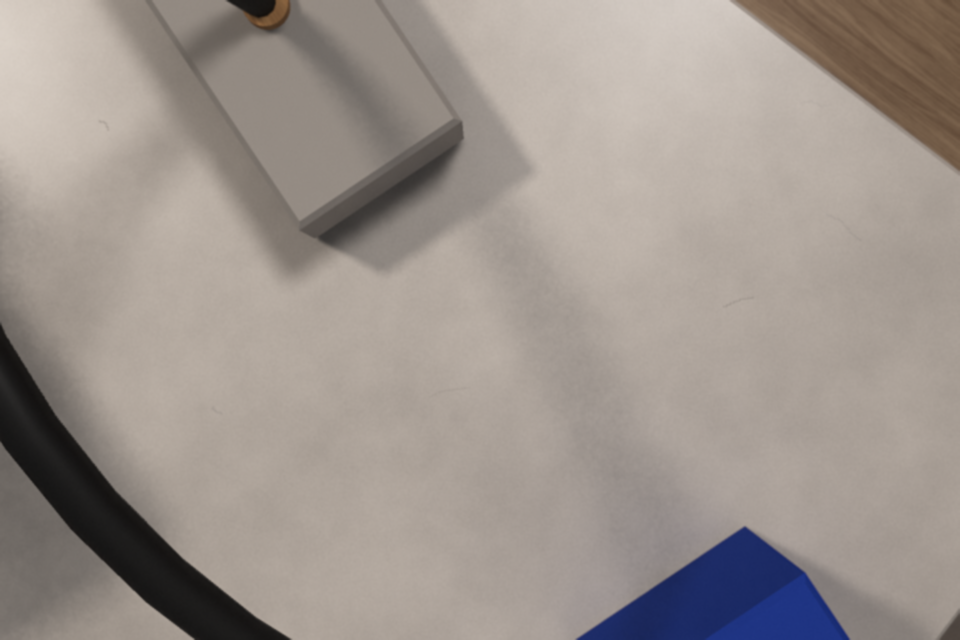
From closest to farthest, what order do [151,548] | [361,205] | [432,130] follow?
[151,548]
[432,130]
[361,205]

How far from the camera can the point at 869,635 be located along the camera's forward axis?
0.407 m

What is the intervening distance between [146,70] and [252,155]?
0.226 ft

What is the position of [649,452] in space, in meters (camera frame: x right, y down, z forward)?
(0.059, 0.046, 0.407)

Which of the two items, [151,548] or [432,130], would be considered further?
[432,130]

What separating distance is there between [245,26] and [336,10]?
2.9cm

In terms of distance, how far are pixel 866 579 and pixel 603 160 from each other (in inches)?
6.79

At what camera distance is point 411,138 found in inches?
14.48

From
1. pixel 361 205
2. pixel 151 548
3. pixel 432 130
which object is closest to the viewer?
pixel 151 548

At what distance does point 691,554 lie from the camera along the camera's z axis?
40.7cm

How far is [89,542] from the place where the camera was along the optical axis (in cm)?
20.2

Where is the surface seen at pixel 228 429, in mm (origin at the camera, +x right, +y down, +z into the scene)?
(-88, 38, 408)

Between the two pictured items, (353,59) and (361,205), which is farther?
(361,205)

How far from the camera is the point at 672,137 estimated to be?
1.338ft

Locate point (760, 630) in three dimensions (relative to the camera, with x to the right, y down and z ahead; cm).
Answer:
(7.9, 8.7, 32.8)

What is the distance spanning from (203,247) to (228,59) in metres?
0.071

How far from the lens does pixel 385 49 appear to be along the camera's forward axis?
0.368 metres

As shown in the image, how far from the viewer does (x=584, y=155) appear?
40.8 cm

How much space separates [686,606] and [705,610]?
1.4 centimetres

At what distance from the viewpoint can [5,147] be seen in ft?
1.338

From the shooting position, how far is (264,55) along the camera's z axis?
368 millimetres

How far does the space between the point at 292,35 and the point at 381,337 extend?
0.106 m
